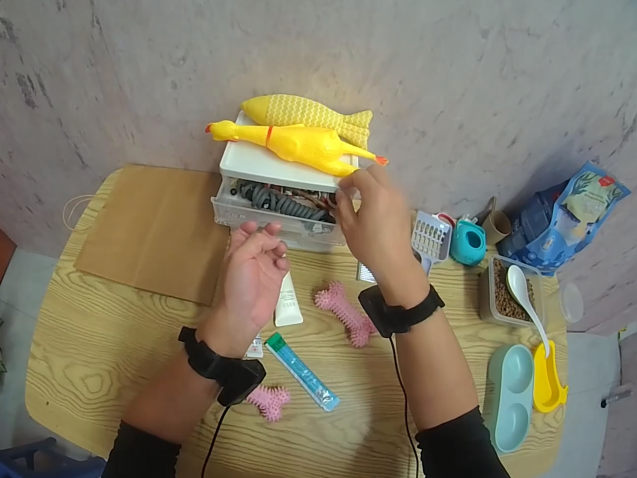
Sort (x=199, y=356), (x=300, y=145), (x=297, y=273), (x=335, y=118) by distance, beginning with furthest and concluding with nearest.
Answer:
(x=297, y=273)
(x=335, y=118)
(x=300, y=145)
(x=199, y=356)

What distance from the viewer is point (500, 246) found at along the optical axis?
624 mm

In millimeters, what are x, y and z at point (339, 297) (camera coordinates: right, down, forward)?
(35, 95, 489)

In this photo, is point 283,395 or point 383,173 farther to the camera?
point 283,395

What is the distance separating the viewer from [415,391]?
1.080ft

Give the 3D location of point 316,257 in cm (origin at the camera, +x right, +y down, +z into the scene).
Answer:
(-0.3, 3.4, 55.5)

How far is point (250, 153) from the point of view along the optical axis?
410 millimetres

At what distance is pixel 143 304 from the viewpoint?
0.453 metres

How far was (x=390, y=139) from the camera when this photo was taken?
0.499 meters

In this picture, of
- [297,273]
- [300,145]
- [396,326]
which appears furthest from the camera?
[297,273]

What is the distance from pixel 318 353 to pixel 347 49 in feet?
1.501

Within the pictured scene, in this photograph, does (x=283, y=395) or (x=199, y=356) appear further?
(x=283, y=395)

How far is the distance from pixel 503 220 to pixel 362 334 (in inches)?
16.79

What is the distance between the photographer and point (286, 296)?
0.489 metres

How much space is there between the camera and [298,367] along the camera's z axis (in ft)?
1.469

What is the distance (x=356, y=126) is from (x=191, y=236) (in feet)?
1.125

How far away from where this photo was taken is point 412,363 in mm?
331

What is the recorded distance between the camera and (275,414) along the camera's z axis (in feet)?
1.272

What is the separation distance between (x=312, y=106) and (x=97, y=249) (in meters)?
0.452

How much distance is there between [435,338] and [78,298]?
1.945 ft

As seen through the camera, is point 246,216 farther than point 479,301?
No

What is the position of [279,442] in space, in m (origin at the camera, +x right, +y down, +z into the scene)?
(-0.048, 0.315, 0.391)

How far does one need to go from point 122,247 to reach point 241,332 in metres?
0.315
